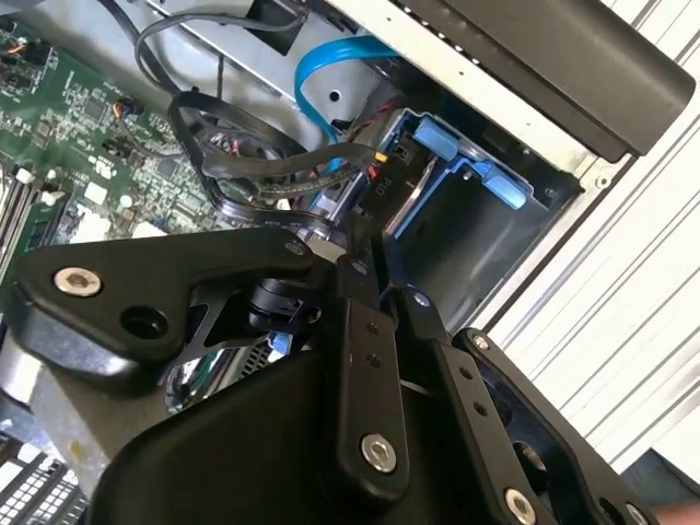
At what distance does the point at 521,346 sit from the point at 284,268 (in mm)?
310

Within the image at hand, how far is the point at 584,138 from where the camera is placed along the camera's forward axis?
143 millimetres

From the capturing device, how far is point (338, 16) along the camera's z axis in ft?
0.596

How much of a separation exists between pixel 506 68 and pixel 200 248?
110 mm

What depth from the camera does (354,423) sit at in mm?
69

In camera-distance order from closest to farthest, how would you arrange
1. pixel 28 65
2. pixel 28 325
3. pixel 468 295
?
pixel 28 325 → pixel 468 295 → pixel 28 65

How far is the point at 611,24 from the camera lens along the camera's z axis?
13.8 centimetres

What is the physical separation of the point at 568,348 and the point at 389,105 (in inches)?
11.14

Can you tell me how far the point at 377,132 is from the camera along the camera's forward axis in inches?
6.68

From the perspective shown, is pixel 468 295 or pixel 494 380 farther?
pixel 468 295

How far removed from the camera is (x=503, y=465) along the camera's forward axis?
0.237 feet

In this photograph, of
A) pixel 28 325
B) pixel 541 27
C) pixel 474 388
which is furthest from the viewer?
pixel 541 27

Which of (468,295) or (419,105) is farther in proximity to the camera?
(468,295)

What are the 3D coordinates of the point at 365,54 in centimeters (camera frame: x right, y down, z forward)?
(0.6, -6.9, 14.4)

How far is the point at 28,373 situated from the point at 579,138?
15.9cm

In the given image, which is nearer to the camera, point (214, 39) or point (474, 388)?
point (474, 388)

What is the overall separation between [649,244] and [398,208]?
10.17 inches

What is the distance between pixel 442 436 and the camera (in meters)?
0.082

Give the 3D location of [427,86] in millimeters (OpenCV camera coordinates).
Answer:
(29, -63, 157)

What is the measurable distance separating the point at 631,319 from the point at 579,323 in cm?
4.1

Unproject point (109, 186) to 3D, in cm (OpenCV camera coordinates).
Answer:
(-17.0, -5.3, 30.6)

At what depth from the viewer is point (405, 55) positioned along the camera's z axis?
0.138 m

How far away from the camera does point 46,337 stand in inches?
2.56
